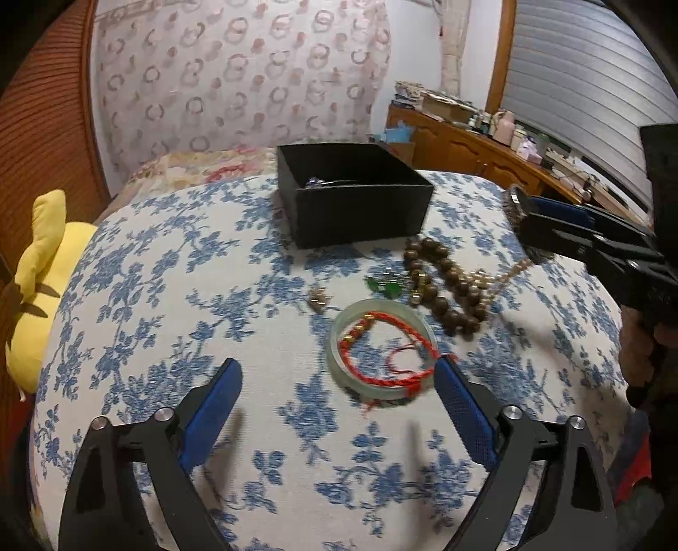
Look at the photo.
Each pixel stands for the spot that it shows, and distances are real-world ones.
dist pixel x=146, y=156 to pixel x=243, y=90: 0.90 m.
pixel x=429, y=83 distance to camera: 1.70 m.
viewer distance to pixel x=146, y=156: 1.41 m.
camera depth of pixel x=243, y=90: 1.41 m.
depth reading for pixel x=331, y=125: 1.85 m.
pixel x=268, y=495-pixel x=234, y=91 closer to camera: Pixel x=268, y=495.
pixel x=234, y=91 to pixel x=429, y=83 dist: 1.66 m.
